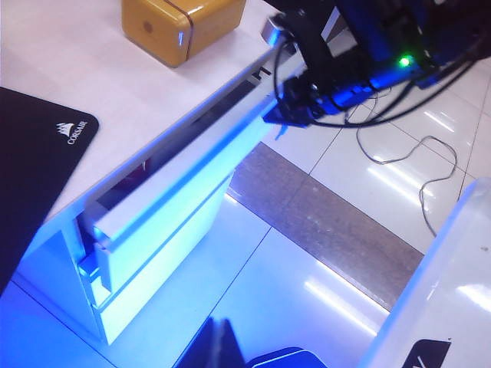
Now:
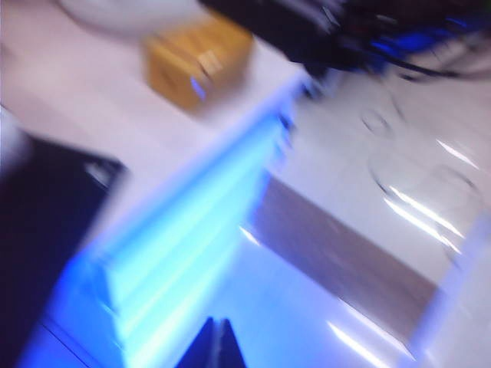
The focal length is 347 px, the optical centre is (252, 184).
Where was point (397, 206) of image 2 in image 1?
[382, 174]
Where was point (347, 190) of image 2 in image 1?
[333, 156]
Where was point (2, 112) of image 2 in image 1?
out of view
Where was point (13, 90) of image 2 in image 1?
out of view
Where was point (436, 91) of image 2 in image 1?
hidden
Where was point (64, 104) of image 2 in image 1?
[35, 53]
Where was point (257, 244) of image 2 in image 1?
[241, 207]
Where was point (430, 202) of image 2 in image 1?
[414, 171]
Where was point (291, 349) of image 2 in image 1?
[270, 308]
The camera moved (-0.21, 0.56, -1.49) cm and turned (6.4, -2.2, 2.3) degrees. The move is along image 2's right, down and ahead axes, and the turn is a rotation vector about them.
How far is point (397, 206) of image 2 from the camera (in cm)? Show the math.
Same point in image 1: (382, 174)
Lens distortion: small
Corrected for the turn = (382, 174) rotated by (-6.4, 2.2, -2.3) degrees = (398, 207)
Parallax in x = 398 - 397 = 1 px, too small to triangulate
Depth by eye: about 155.8 cm
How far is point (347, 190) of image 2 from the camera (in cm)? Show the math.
Same point in image 1: (333, 156)
Lens distortion: small
Corrected for the turn = (333, 156) rotated by (-6.4, 2.2, -2.3) degrees = (346, 191)
Parallax in x = 346 - 347 = -1 px, too small to triangulate
Depth by eye: about 155.0 cm
